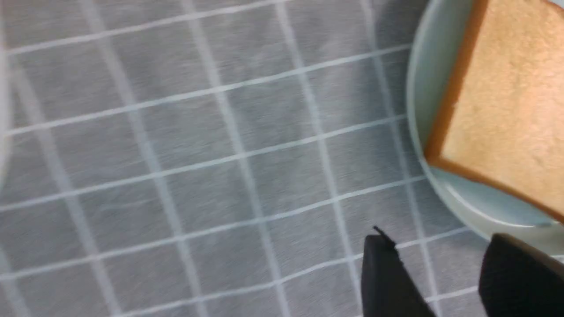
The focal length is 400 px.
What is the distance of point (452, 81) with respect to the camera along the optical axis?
0.217 meters

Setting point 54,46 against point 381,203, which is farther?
point 381,203

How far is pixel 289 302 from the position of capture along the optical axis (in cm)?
24.6

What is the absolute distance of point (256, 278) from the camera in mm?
241

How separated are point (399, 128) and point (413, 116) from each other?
2.7cm

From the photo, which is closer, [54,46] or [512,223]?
[54,46]

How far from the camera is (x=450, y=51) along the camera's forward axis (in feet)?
0.728

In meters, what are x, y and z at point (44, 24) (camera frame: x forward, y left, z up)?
(0.198, 0.119, 0.069)

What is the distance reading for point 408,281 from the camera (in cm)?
9.1

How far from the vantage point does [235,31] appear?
0.220 metres

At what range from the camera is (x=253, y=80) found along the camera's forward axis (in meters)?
0.224

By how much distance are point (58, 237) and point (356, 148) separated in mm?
176

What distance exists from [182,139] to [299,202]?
0.078 metres

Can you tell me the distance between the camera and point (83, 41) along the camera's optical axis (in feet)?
0.671

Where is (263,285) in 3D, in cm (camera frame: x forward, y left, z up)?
(24.2, 1.3, -7.4)

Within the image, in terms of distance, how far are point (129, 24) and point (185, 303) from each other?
158mm

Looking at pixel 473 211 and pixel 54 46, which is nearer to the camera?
pixel 54 46

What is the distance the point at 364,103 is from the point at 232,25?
8.9 cm

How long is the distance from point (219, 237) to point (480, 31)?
0.183 metres

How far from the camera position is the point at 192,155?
0.225 metres

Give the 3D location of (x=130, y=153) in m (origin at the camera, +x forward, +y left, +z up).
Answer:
(0.218, 0.085, 0.006)
